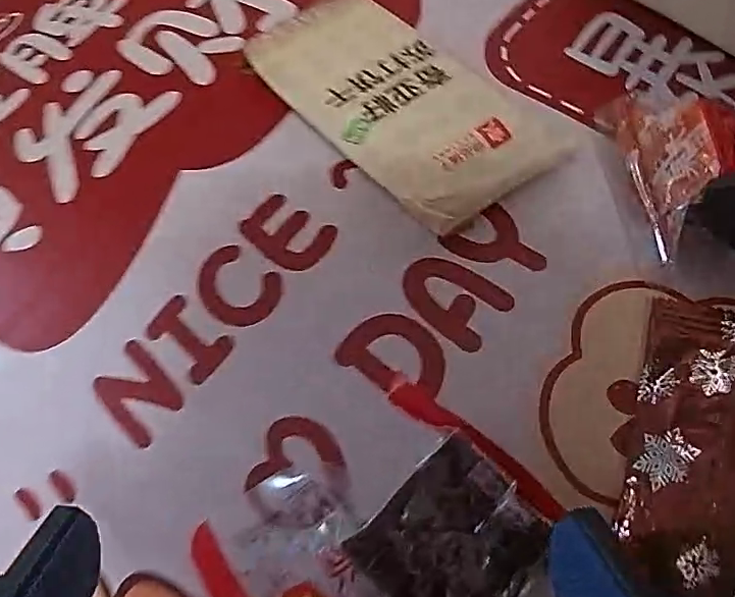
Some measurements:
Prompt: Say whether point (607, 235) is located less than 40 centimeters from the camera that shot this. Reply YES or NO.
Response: YES

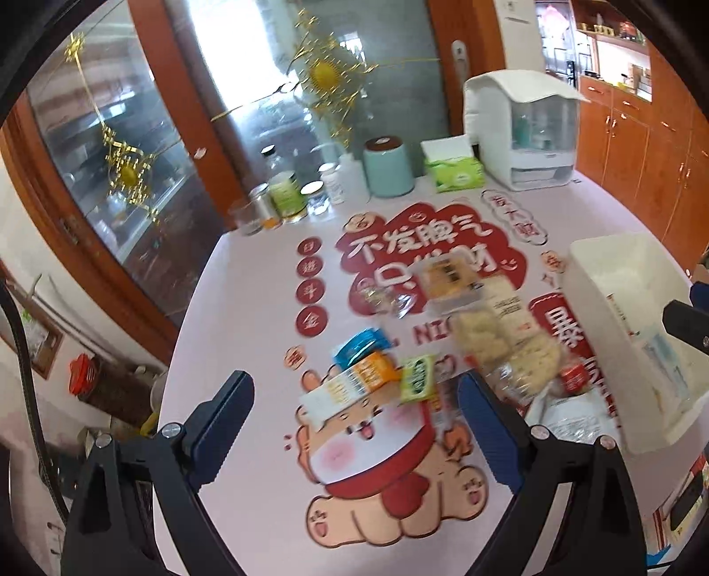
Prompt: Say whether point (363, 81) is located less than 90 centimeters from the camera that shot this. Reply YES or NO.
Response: YES

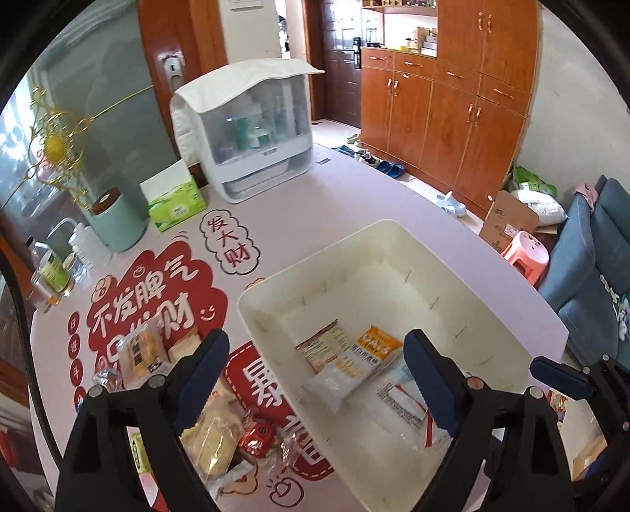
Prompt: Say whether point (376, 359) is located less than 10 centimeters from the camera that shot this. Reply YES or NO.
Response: NO

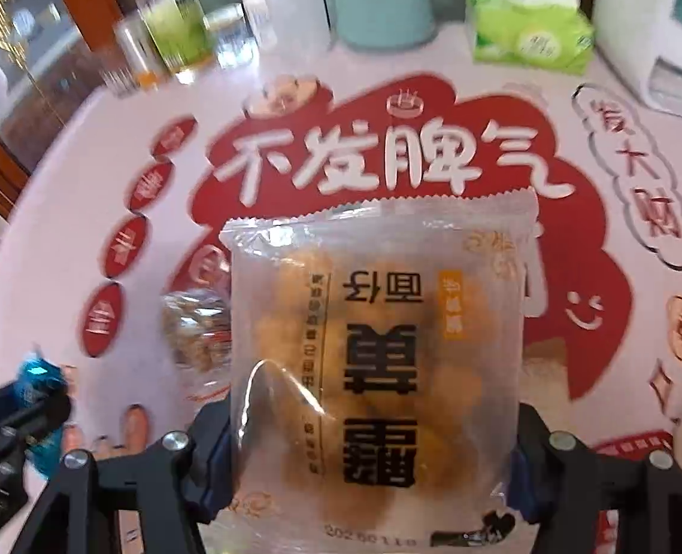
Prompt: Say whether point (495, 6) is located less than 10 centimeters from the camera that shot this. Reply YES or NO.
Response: NO

